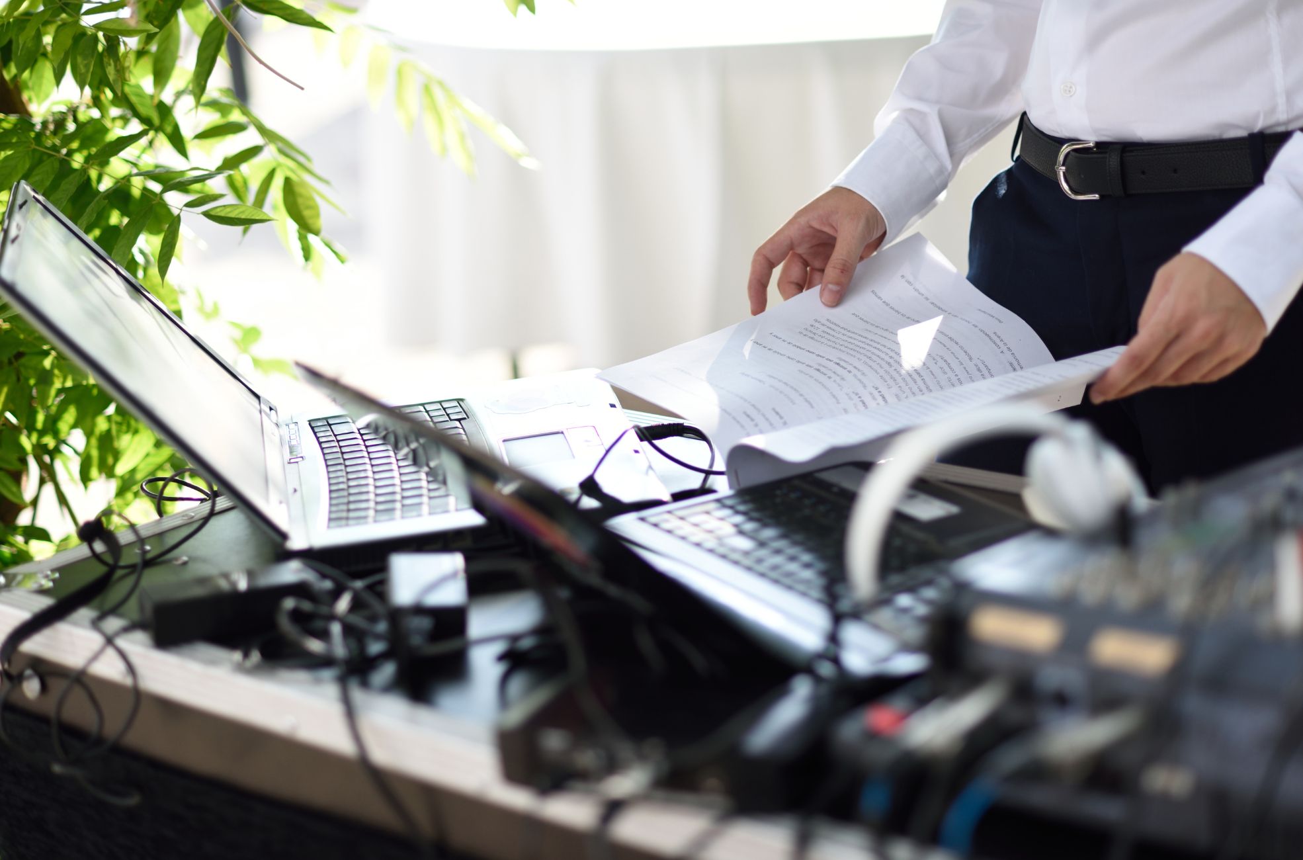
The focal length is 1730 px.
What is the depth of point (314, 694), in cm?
102.8
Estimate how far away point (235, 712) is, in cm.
106.1
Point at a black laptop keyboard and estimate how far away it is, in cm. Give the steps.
Position in the image: (799, 542)
Edge pixels: (643, 516), (934, 576)
Span in pixels = √((934 - 643)² + (576 - 516)²) = 297 px
Real span ≈ 19.9 cm
Distance = focal length · real span / span in pixels = 1730 · 19.9 / 297 = 115.9 cm
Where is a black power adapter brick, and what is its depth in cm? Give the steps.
Position in the image: (223, 603)
Edge pixels: (142, 622), (319, 581)
Span in pixels = √((319 - 142)² + (622 - 581)²) = 182 px
Real span ≈ 11.6 cm
Distance = focal length · real span / span in pixels = 1730 · 11.6 / 182 = 110.3 cm
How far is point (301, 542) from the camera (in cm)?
120.5
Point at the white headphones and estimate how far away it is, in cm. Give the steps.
Position in the image: (1051, 477)
Edge pixels: (851, 509), (1122, 456)
Span in pixels = √((1122 - 851)² + (509 - 456)²) = 276 px
Real span ≈ 14.9 cm
Distance = focal length · real span / span in pixels = 1730 · 14.9 / 276 = 93.4 cm
